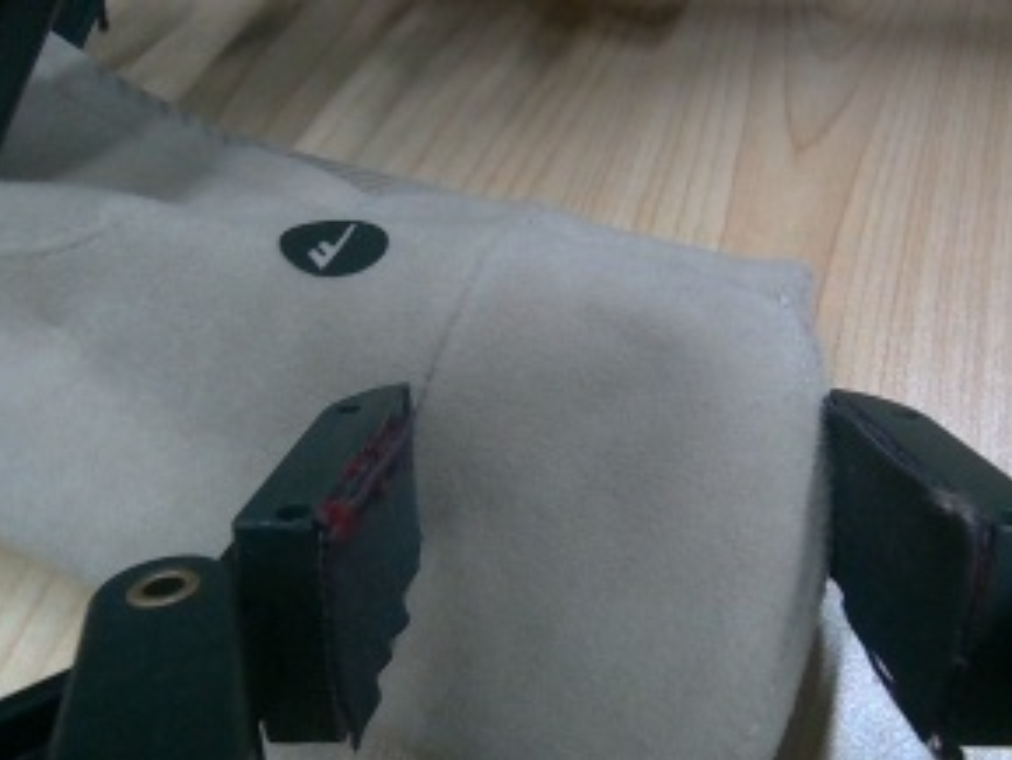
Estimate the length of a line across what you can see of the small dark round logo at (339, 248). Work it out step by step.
True size ≈ 1.5 cm
Endpoints: (281, 248), (386, 248)
Apparent size = 386 − 281 = 105 px
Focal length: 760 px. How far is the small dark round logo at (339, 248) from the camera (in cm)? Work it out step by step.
Depth = focal length × true size ÷ apparent size = 760 × 1.5 ÷ 105 = 10.9 cm
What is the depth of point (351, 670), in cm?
7.0
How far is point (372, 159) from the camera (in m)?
0.161
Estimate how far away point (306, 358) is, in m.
0.101
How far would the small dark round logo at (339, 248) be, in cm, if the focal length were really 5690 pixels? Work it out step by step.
Depth = focal length × true size ÷ apparent size = 5690 × 1.5 ÷ 105 = 81.3 cm
